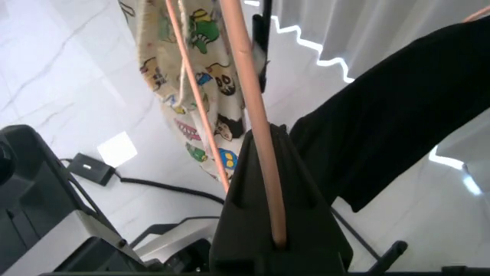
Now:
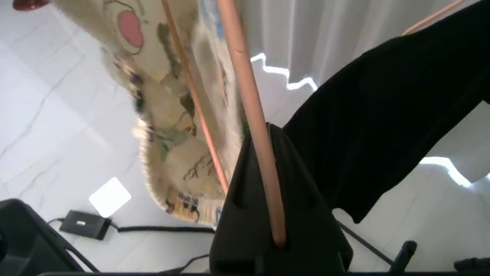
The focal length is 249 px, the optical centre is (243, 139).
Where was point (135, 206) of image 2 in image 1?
[140, 162]
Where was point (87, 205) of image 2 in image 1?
[95, 151]
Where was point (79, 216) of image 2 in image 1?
[86, 160]
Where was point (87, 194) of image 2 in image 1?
[96, 143]
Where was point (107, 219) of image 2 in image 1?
[112, 168]
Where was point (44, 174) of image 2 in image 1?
[57, 115]
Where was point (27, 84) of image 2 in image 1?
[50, 24]
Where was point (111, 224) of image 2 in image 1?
[115, 173]
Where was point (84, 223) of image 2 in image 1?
[90, 167]
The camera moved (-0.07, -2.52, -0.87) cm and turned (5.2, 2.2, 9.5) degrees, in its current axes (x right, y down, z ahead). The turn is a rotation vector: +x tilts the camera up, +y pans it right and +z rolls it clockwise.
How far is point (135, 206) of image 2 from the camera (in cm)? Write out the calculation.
Match in image 1: (140, 162)
Lens distortion: small
Without the rotation = (140, 162) rotated by (-5.2, -2.2, -9.5) degrees = (134, 204)
Disparity in y = 204 − 206 = -2 px, too small to triangulate
Estimated depth ≈ 124.1 cm
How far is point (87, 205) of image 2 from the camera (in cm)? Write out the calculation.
Match in image 1: (95, 151)
Lens distortion: small
Without the rotation = (95, 151) rotated by (-5.2, -2.2, -9.5) degrees = (86, 200)
Disparity in y = 200 − 205 = -5 px, too small to triangulate
Estimated depth ≈ 128.0 cm
